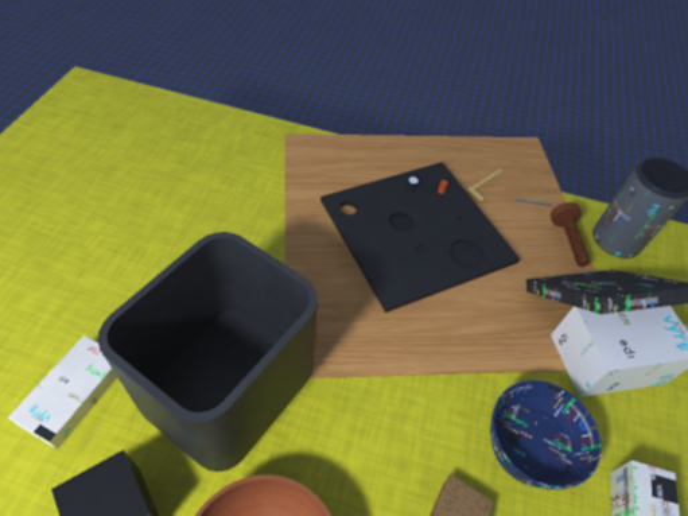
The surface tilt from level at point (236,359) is 0 deg.
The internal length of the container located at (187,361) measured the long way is 142 mm.
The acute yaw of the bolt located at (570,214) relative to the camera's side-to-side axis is 89 deg.
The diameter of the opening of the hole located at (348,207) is 24 mm.
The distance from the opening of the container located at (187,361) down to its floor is 126 mm.
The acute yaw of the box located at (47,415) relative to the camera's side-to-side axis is 64 deg.
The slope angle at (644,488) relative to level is 0 deg.
